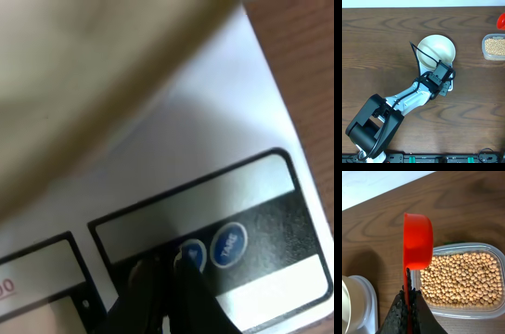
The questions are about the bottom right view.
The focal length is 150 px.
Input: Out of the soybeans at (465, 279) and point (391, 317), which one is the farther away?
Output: The soybeans at (465, 279).
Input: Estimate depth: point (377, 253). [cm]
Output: 40.9 centimeters.
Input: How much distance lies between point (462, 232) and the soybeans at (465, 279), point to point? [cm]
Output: 11.5 centimeters.
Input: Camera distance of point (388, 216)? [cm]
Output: 41.4 centimeters.
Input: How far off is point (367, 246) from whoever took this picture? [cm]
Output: 42.7 centimeters.
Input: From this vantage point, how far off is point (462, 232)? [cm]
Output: 33.2 centimeters.
